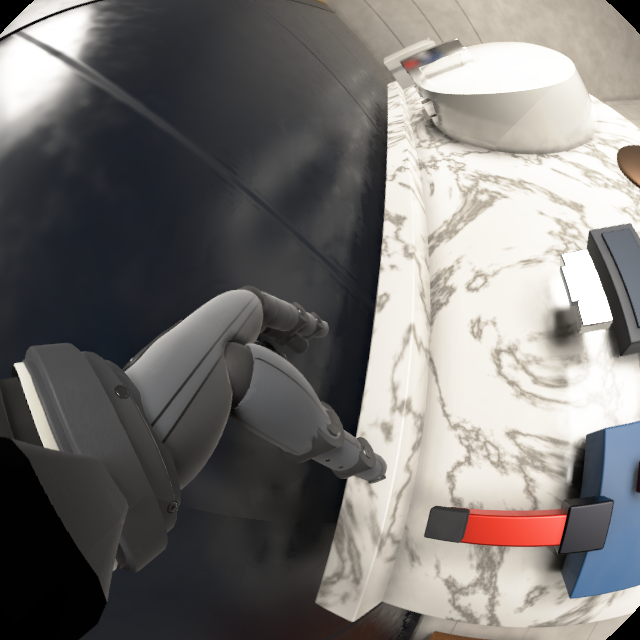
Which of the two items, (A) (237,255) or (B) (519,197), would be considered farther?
(B) (519,197)

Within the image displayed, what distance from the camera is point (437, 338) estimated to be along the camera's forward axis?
0.294 metres

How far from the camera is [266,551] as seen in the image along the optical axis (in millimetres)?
182

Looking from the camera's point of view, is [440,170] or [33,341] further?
[440,170]

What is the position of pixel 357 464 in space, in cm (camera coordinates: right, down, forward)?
(1.9, 7.1, 11.3)

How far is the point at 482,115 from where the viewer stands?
30.7cm

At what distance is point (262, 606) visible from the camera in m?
0.152

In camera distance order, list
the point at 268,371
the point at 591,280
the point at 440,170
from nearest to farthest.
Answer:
the point at 268,371 < the point at 591,280 < the point at 440,170

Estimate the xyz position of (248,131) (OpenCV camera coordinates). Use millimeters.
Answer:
(-86, -226, 244)

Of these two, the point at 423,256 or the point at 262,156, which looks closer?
the point at 262,156

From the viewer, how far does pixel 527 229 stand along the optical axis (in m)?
0.258

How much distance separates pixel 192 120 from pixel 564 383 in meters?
0.458

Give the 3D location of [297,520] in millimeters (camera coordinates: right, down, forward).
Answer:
(-24, 215, 219)

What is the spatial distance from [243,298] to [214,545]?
0.697ft

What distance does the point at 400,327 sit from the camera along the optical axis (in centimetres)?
26.7

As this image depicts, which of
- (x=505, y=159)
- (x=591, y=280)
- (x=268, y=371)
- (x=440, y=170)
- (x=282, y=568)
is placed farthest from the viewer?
(x=440, y=170)

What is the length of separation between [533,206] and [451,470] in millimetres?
368

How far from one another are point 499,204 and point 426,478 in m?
0.391

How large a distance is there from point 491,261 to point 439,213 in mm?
144

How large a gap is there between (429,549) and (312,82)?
0.779 meters

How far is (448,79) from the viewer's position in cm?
35.3

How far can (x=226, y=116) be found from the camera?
0.220m

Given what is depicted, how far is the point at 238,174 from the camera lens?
0.752 ft
